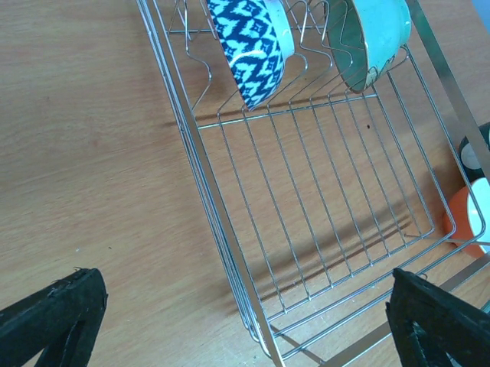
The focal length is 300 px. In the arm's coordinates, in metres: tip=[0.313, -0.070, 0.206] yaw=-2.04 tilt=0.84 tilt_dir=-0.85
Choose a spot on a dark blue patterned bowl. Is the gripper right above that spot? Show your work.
Dark blue patterned bowl: at (253, 27)
Going straight down, the gripper lands at: (162, 280)
Error right in the picture ≈ 0.033 m
Error up in the picture ≈ 0.182 m
Picture right, in the arm's axes = (cos(yaw), sin(yaw)) = (cos(-2.04), sin(-2.04)) = (-0.452, -0.892)
Picture up, in the arm's axes = (-sin(yaw), cos(yaw)) = (0.892, -0.452)
Move = error right × picture right + error up × picture up = 0.033 × (-0.452, -0.892) + 0.182 × (0.892, -0.452) = (0.147, -0.112) m
Target = tip + move = (0.313, -0.070) + (0.147, -0.112) = (0.460, -0.182) m
Distance to move = √(0.147² + (-0.112)²) = 0.185 m
Lined up (within 0.02 m)? 0.185 ≥ 0.02, so no
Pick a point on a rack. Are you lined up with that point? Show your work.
Rack: at (315, 180)
Going straight down, the gripper lands at: (162, 280)
Error right in the picture ≈ 0.168 m
Error up in the picture ≈ 0.115 m
Picture right, in the arm's axes = (cos(yaw), sin(yaw)) = (cos(-2.04), sin(-2.04)) = (-0.452, -0.892)
Picture up, in the arm's axes = (-sin(yaw), cos(yaw)) = (0.892, -0.452)
Move = error right × picture right + error up × picture up = 0.168 × (-0.452, -0.892) + 0.115 × (0.892, -0.452) = (0.027, -0.202) m
Target = tip + move = (0.313, -0.070) + (0.027, -0.202) = (0.340, -0.272) m
Distance to move = √(0.027² + (-0.202)²) = 0.204 m
Lined up (within 0.02 m)? 0.204 ≥ 0.02, so no
